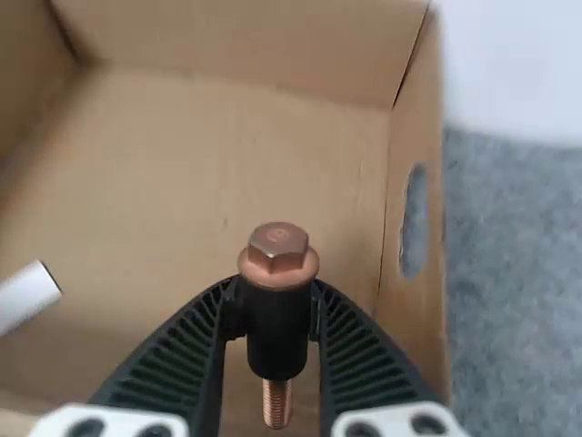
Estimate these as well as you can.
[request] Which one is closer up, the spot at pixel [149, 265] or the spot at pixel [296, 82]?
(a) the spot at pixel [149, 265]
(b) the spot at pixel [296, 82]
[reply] a
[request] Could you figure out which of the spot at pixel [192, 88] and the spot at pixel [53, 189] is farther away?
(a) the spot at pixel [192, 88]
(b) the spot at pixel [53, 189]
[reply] a
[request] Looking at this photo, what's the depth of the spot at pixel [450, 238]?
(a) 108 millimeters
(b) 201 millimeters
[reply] b
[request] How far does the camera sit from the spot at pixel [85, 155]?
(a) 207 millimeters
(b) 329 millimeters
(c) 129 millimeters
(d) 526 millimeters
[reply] a
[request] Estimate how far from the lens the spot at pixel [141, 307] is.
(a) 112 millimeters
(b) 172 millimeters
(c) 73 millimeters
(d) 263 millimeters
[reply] b
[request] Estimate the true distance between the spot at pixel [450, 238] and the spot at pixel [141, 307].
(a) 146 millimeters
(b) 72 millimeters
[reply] a
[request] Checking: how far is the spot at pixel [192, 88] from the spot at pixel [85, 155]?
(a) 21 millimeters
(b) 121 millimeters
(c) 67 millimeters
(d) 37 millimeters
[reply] c
